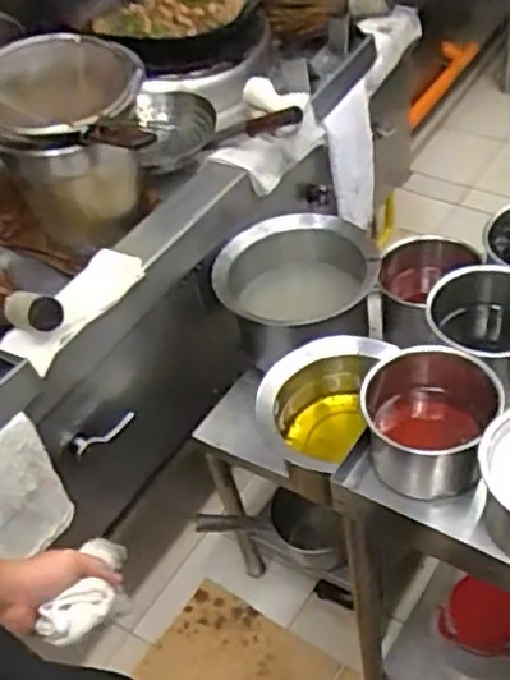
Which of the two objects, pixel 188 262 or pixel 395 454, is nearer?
pixel 395 454

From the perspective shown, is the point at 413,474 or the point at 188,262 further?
the point at 188,262

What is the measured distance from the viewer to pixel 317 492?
1126mm

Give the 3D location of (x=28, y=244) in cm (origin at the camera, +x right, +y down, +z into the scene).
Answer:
(-34.9, -14.2, 127.9)

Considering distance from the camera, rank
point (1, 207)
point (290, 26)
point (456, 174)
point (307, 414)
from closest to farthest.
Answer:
point (307, 414) → point (1, 207) → point (290, 26) → point (456, 174)

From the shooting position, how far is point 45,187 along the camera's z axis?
1.190 metres

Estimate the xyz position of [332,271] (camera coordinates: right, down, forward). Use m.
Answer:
(0.138, -0.116, 1.359)

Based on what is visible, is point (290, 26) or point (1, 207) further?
point (290, 26)

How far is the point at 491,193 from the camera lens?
7.442ft

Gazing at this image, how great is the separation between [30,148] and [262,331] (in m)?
0.436

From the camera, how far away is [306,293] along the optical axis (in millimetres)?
1371

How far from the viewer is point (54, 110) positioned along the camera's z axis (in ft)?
3.857

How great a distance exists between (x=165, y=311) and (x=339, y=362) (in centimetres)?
34.1

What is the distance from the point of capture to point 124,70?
1197mm

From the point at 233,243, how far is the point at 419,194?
123.9 cm

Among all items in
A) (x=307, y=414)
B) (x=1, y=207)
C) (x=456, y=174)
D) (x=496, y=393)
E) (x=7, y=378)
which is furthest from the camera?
(x=456, y=174)

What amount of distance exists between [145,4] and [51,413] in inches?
32.00

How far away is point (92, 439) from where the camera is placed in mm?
1167

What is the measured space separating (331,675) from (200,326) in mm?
693

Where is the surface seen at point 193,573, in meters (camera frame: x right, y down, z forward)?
(-0.129, 0.487, 1.571)

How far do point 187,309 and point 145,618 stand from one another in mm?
653

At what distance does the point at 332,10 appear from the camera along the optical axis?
159.8cm

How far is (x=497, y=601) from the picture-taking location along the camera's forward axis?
3.481 feet
